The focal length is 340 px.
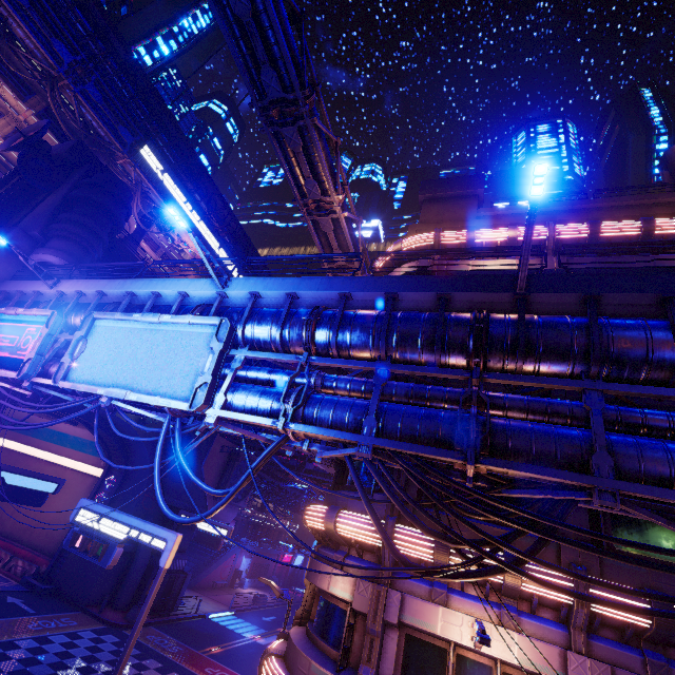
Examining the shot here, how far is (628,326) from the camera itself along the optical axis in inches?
310

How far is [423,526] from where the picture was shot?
8242 mm

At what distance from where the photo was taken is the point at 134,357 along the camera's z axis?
11.9 metres

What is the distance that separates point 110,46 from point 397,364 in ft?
163

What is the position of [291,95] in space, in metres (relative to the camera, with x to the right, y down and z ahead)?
(-1.96, -10.32, 14.39)

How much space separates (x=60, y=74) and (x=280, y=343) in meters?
42.5

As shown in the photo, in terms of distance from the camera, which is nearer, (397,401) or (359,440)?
(359,440)

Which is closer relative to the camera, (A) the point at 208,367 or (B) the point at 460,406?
(B) the point at 460,406

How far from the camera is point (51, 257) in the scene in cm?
1859

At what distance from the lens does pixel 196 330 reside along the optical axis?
11.4 meters

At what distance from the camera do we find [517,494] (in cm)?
817

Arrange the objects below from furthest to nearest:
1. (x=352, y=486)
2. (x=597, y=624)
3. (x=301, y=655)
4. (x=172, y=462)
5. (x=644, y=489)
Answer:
(x=172, y=462), (x=352, y=486), (x=301, y=655), (x=597, y=624), (x=644, y=489)

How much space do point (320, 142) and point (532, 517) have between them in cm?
1715

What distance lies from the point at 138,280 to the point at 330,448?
11.2 m

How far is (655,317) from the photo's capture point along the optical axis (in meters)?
8.45

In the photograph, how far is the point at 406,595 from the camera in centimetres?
997

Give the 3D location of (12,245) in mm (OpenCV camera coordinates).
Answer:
(-14657, -4157, 15203)

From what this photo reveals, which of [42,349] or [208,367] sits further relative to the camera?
[42,349]

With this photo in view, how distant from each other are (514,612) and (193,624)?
2894 centimetres

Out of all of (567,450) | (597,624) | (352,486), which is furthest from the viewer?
(352,486)

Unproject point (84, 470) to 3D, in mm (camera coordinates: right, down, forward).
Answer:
(-23880, 12613, 31906)

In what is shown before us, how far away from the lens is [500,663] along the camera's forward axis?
875 cm

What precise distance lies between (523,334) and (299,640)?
472 inches
